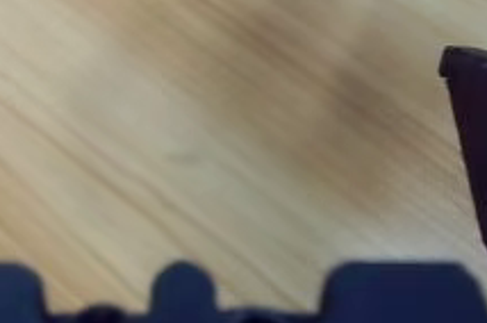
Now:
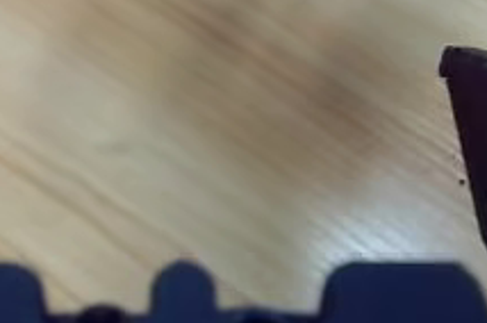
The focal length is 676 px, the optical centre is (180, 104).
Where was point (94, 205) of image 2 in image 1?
[162, 212]
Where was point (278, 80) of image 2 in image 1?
[343, 105]
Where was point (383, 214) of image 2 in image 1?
[438, 239]
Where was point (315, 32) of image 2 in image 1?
[381, 63]
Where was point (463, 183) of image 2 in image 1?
out of view
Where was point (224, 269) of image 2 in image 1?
[282, 280]
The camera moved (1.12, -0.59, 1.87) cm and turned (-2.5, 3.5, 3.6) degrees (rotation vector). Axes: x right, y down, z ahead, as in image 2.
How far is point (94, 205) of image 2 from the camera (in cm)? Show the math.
In image 1: (162, 212)
Lens distortion: small
Corrected for the turn = (162, 212) rotated by (2.5, -3.5, -3.6) degrees = (127, 184)
Shift in x = 127 - 94 = 33 px
Pixels from centre = 127 - 180 = -53 px
Depth = (focal length × move right - pixels from centre × move ahead) / shift = (676 × 1.12 - (-53) × 1.87) / 33 = (757.12 - (-99.11)) / 33 = 856.23 / 33 = 25.9 cm
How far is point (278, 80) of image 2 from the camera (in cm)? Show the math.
In image 1: (343, 105)
Lens distortion: small
Corrected for the turn = (343, 105) rotated by (2.5, -3.5, -3.6) degrees = (299, 67)
Shift in x = 299 - 278 = 21 px
Pixels from centre = 299 - 180 = 119 px
Depth = (focal length × move right - pixels from centre × move ahead) / shift = (676 × 1.12 - 119 × 1.87) / 21 = (757.12 - 222.53) / 21 = 534.59 / 21 = 25.5 cm
